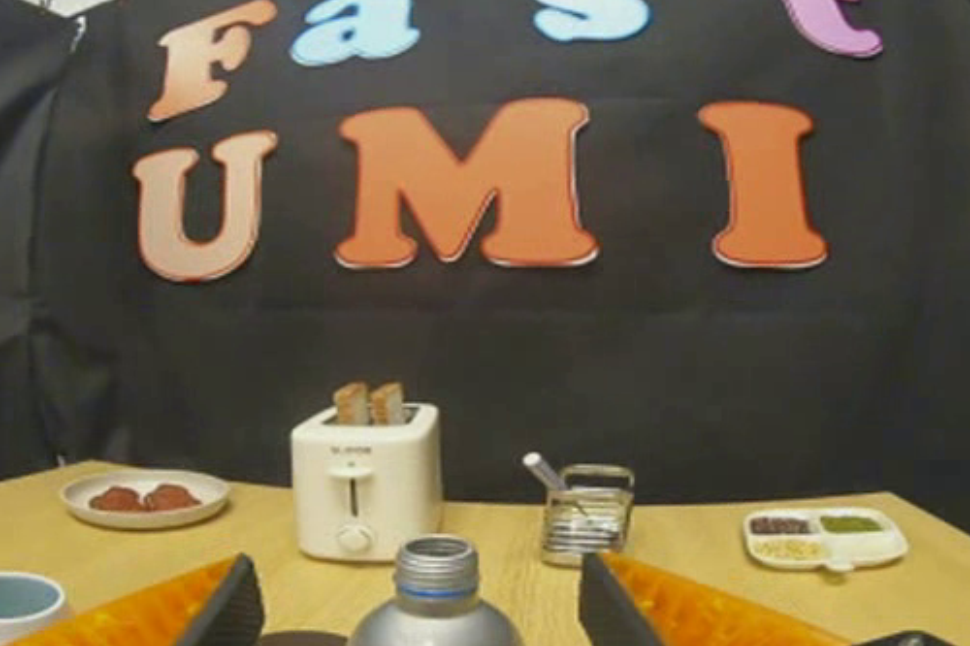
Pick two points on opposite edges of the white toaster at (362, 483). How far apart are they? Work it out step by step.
Actual size ≈ 15.2 cm
Opposite edges: (292, 488), (440, 479)
Size in pixels = sqrt((440 - 292)^2 + (488 - 479)^2) = 148 px
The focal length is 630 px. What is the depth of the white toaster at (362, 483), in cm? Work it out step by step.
Distance from the camera = focal length * actual size / size in pixels = 630 * 15.2 / 148 = 64.7 cm
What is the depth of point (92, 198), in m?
1.135
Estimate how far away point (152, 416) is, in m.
1.107
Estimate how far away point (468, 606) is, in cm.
24.2
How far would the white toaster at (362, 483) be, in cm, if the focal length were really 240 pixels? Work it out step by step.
Distance from the camera = focal length * actual size / size in pixels = 240 * 15.2 / 148 = 24.6 cm
